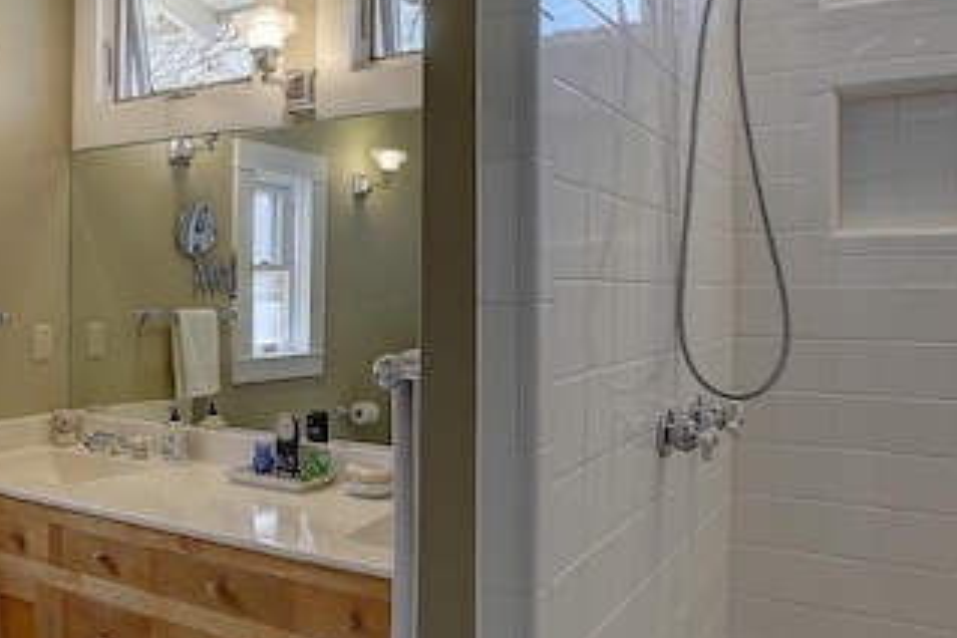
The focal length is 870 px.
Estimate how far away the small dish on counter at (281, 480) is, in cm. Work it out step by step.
Endpoints: (228, 478), (332, 484)
True size ≈ 29.7 cm
Apparent size = √((332 − 228)² + (484 − 478)²) = 104 px
Distance = focal length × true size / apparent size = 870 × 29.7 / 104 = 248.5 cm
